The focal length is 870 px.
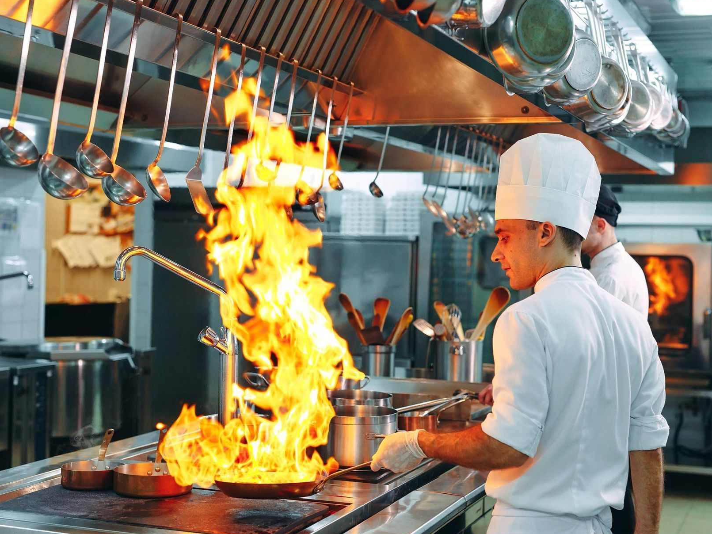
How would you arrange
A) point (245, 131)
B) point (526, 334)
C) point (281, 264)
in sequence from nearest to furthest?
1. point (526, 334)
2. point (281, 264)
3. point (245, 131)

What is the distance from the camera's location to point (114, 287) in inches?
312

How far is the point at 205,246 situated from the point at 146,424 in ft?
3.78

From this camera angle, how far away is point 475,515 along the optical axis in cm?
225

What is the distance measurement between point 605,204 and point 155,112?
175cm

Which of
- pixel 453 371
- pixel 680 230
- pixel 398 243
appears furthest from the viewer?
pixel 680 230

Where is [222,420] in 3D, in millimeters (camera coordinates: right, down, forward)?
(-330, 381, 2166)

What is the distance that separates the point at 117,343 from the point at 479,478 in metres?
3.55

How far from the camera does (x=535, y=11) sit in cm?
213

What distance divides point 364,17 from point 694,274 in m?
4.83

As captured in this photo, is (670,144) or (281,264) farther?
(670,144)

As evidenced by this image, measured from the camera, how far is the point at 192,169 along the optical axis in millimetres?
1994

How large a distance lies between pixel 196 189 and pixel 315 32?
73 cm

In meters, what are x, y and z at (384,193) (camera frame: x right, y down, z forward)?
(0.19, -0.48, 5.71)

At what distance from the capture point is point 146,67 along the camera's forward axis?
2.10 meters

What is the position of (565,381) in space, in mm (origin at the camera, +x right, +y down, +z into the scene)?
(433, 236, 1806)

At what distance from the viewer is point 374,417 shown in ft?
7.45

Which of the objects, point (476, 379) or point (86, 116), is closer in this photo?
point (86, 116)

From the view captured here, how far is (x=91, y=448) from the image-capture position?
2618 millimetres

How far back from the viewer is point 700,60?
5474 mm

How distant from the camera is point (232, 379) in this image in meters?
2.20

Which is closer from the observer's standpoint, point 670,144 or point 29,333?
point 670,144

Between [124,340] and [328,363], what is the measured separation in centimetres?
520
